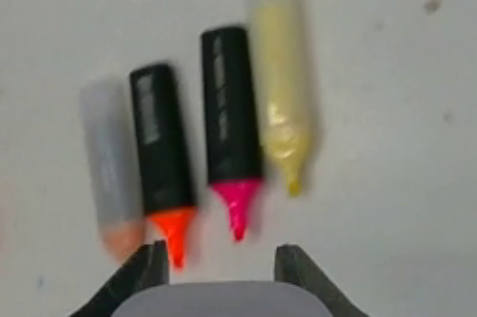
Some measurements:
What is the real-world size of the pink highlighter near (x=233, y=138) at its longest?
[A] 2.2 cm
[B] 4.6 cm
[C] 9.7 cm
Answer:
C
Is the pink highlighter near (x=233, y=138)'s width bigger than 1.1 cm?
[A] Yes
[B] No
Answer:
A
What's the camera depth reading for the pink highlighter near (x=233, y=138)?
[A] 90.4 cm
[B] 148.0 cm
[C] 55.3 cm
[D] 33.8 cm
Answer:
D
